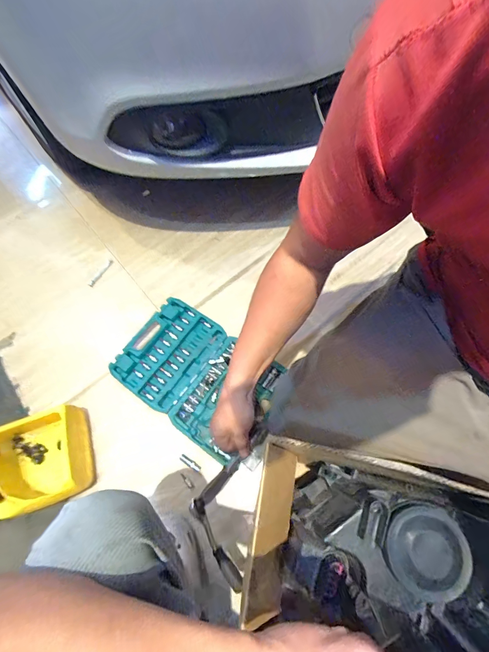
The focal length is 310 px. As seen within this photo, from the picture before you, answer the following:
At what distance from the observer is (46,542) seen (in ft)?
0.846

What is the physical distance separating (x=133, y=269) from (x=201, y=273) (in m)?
0.198

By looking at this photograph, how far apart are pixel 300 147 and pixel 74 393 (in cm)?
78.7

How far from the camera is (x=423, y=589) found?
0.965 feet

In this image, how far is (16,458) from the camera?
2.231ft

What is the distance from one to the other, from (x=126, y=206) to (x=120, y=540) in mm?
985

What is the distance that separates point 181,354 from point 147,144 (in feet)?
1.523

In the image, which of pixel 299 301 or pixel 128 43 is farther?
pixel 128 43

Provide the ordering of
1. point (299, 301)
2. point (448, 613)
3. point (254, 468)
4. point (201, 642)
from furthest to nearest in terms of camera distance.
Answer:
point (254, 468)
point (299, 301)
point (448, 613)
point (201, 642)

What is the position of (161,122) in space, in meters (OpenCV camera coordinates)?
(-0.168, -0.410, 0.621)

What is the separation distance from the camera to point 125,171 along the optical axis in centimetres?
71.1

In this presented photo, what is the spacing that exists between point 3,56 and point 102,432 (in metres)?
0.764

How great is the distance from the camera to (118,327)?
81.0cm

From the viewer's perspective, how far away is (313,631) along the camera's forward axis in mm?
205

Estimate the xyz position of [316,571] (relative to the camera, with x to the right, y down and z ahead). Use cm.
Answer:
(8.2, 28.2, 34.9)

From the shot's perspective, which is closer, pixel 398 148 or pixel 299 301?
pixel 398 148

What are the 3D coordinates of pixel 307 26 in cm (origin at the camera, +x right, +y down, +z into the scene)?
(10.2, -49.4, 51.2)

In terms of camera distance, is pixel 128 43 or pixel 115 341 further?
pixel 115 341

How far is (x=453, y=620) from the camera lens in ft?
0.902

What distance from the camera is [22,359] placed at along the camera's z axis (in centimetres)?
79.9

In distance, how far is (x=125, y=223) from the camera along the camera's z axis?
3.109 feet

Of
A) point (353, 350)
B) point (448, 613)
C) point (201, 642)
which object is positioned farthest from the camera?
point (353, 350)

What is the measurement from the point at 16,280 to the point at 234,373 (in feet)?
2.466
